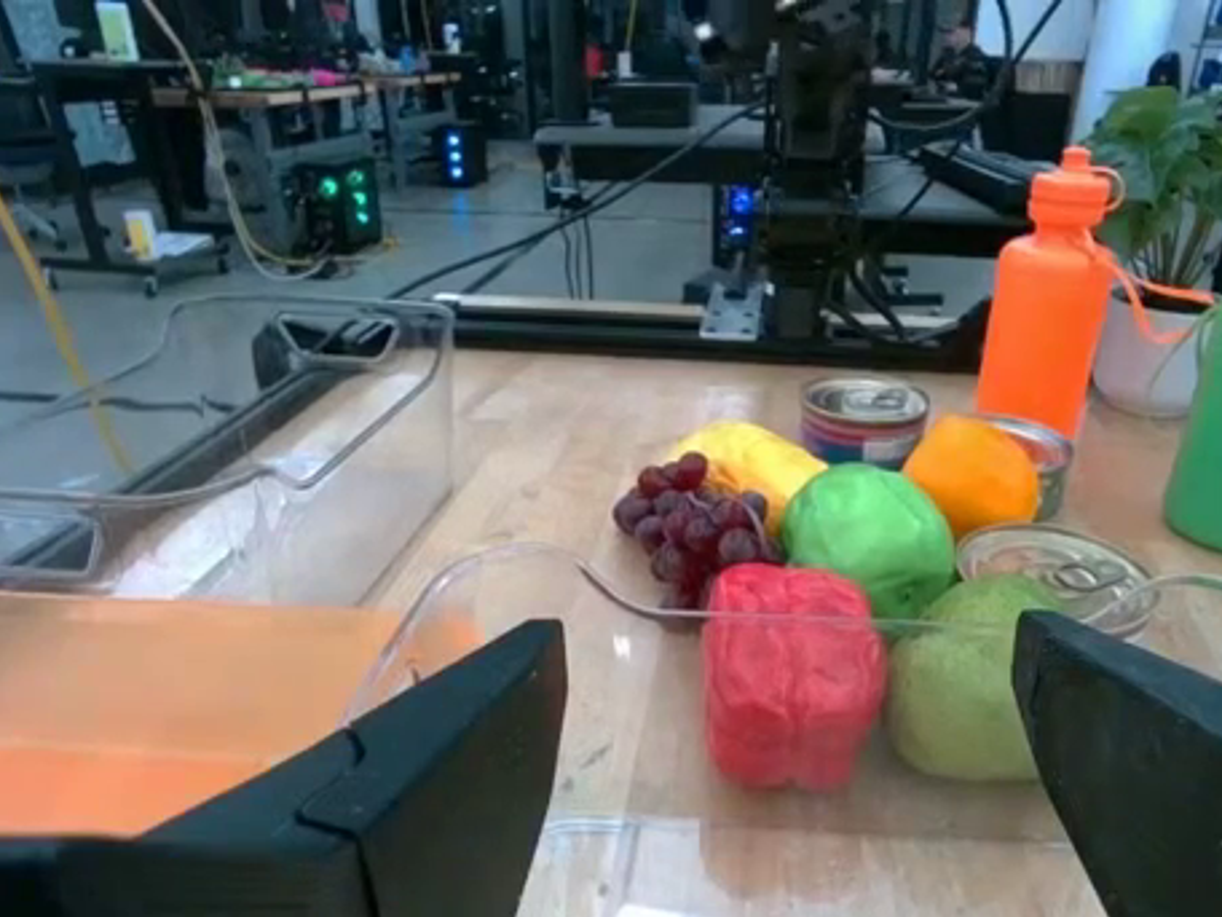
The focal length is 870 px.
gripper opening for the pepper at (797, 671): 2.4 inches
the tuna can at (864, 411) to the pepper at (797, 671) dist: 11.3 inches
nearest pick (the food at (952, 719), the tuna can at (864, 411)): the food
